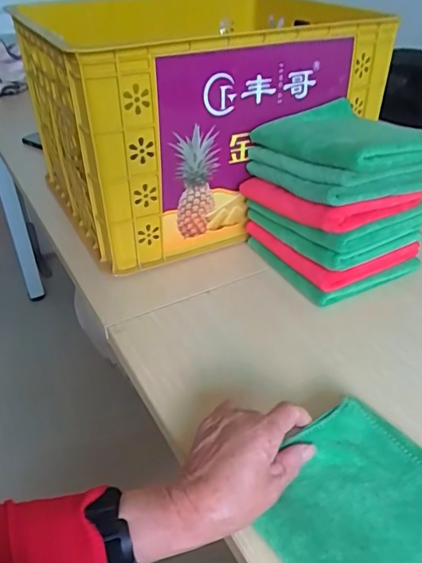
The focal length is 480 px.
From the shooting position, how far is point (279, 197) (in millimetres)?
599

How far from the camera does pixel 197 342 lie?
55.4 centimetres

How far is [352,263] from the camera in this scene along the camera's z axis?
58.5 cm

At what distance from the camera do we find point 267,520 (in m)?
0.365

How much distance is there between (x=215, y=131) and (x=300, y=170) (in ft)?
0.403

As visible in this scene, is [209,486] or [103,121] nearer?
[209,486]

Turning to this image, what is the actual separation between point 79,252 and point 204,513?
432mm

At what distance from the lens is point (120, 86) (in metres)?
0.532

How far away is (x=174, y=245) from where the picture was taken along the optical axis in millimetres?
678

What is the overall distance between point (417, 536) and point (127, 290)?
41.6cm

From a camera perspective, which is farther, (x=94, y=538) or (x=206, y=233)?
(x=206, y=233)

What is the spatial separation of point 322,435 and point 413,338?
21.6 cm

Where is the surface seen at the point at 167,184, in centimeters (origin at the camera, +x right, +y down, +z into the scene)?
(-5.5, -12.4, 61.6)

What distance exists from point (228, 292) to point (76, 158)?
0.872 ft

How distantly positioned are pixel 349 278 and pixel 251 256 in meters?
0.155

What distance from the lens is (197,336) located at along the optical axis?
0.563m

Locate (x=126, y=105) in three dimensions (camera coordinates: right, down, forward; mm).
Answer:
(-94, -197, 540)

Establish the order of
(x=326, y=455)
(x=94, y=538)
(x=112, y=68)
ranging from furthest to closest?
(x=112, y=68) → (x=326, y=455) → (x=94, y=538)

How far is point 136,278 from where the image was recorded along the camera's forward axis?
0.649m

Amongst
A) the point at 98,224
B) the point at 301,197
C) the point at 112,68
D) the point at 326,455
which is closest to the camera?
the point at 326,455

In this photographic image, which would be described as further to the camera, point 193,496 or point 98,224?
point 98,224

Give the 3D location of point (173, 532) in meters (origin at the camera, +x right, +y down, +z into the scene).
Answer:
(-0.026, 0.172, 0.337)

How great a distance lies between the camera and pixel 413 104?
1317 mm
